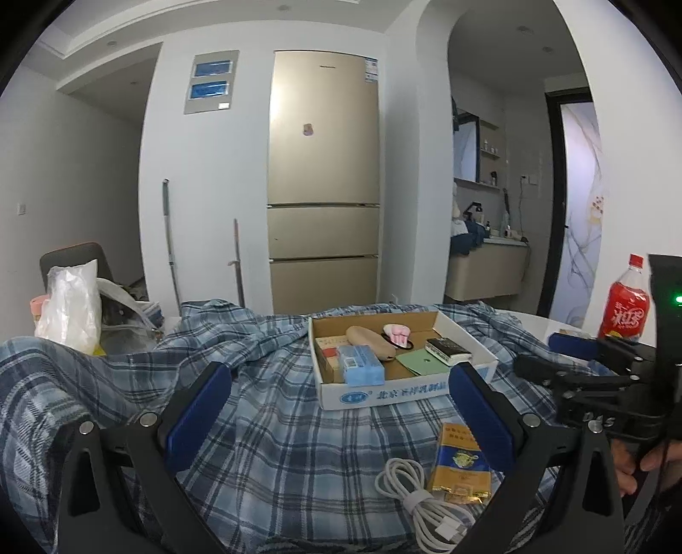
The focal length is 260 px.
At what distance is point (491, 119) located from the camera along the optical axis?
1704 mm

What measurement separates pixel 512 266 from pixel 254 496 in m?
1.999

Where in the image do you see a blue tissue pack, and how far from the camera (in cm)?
[360, 364], 27.5 cm

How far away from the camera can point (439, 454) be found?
7.48 inches

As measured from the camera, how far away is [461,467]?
0.564 ft

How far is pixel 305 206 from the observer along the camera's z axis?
1.136 m

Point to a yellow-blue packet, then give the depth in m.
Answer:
(460, 464), 0.175 m

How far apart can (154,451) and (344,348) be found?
11.15 inches

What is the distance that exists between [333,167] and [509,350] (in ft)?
3.403

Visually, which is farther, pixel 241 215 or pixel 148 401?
pixel 241 215

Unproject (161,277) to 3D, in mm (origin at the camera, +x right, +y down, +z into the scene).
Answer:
(-1234, -71, 1494)

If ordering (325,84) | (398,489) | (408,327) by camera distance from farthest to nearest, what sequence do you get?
(325,84), (408,327), (398,489)

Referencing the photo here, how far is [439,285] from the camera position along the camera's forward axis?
153.4 cm

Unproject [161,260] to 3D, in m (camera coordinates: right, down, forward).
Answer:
(-1.220, -0.185, 1.466)

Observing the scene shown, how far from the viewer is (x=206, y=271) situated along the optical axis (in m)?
1.571

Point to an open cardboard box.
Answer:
(383, 393)

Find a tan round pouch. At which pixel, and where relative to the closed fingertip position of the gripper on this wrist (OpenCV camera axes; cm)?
(368, 341), offset (3.8, 4.0, 22.9)

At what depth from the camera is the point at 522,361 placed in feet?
0.534

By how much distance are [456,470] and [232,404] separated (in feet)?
0.825

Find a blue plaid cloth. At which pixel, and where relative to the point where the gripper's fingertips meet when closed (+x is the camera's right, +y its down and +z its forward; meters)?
[273, 426], offset (-0.070, 0.108, 0.106)

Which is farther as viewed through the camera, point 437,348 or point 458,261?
point 458,261

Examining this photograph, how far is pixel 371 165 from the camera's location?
1.146 meters

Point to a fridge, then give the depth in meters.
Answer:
[323, 183], 1.122 meters
